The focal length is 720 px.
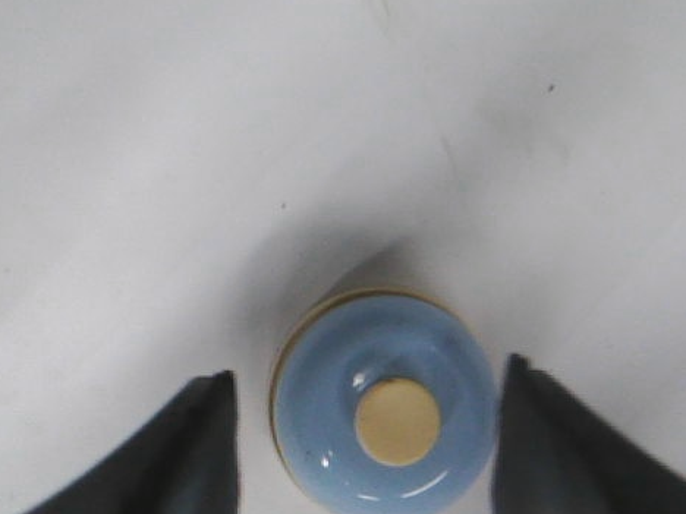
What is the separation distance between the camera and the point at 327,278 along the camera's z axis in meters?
0.21

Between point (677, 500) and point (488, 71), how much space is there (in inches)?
6.09

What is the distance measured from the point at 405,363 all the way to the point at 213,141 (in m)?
0.09

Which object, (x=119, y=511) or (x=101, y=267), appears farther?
(x=101, y=267)

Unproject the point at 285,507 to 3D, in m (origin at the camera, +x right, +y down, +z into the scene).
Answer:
(-0.016, 0.070, 0.204)

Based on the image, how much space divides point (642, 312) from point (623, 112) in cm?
5.9

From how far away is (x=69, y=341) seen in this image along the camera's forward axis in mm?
204

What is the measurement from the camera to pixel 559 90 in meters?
0.21

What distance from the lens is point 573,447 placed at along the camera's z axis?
9.1 centimetres

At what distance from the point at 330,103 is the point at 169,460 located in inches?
5.38

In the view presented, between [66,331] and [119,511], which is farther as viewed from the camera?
[66,331]

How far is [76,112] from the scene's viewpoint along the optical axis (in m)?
0.20

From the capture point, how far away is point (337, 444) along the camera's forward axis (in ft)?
0.57

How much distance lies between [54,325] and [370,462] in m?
0.10

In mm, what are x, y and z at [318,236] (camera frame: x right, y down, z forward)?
(-7, -6, 206)

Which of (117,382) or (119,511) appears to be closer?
(119,511)

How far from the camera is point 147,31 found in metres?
0.21

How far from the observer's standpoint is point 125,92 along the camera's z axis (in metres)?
0.20

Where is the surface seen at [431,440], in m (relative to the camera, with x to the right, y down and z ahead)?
(0.020, 0.042, 0.164)

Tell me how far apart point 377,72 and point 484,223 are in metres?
0.05

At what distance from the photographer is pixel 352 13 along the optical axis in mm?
208
